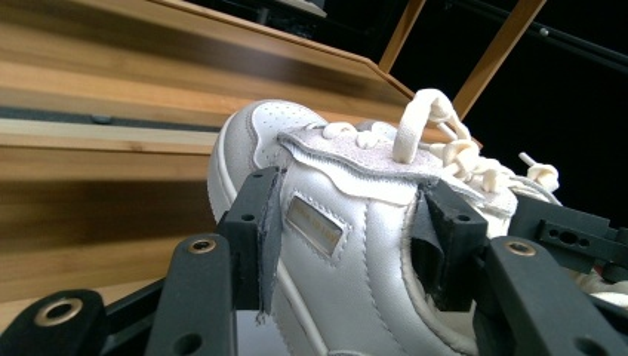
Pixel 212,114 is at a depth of 178 mm.
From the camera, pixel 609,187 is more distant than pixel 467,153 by 733 mm.
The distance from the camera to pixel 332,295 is 85 mm.
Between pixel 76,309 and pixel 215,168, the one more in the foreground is pixel 76,309.
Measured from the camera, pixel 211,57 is 254 mm away.
